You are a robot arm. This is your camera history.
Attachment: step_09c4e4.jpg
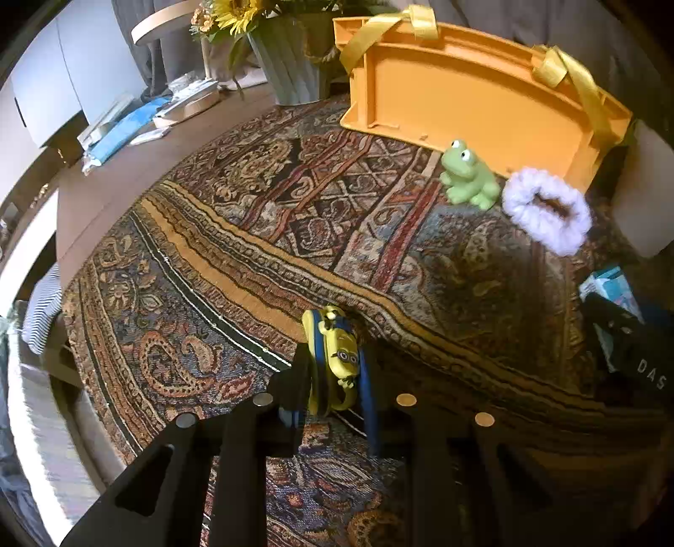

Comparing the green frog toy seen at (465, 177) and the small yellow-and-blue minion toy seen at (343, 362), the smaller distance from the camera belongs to the small yellow-and-blue minion toy.
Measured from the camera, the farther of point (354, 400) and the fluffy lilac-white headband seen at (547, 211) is the fluffy lilac-white headband seen at (547, 211).
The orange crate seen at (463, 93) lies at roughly 16.2 cm from the camera.
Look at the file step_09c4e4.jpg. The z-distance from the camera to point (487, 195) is 17.6 cm.
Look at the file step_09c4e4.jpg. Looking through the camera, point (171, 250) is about 18.6 cm away.
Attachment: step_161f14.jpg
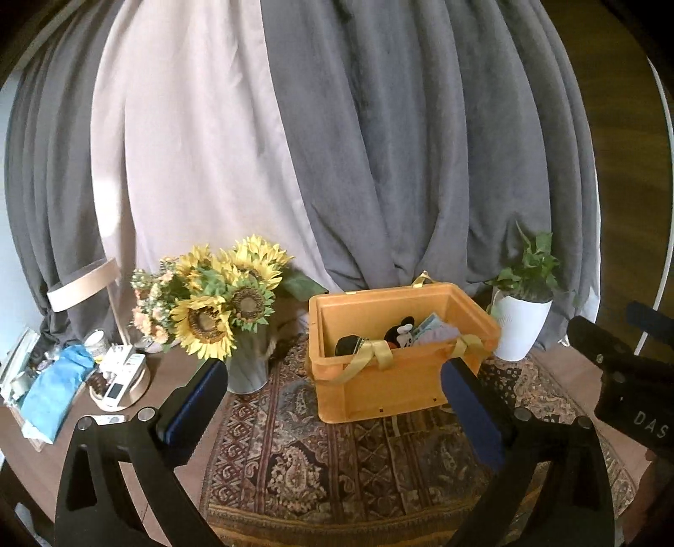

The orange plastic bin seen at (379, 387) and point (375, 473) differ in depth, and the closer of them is point (375, 473).
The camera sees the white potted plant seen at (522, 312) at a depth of 39.0 cm.
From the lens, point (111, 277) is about 34.4 cm away.
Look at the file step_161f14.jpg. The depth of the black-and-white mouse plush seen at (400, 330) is 42.6 cm.
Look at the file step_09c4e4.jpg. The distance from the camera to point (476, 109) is 16.8 cm.
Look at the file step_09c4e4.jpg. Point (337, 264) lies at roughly 16.4 cm from the camera.
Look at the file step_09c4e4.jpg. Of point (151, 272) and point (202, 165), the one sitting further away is point (202, 165).
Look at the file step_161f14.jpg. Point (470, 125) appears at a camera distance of 40.6 cm.
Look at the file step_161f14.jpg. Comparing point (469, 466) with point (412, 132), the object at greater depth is point (412, 132).
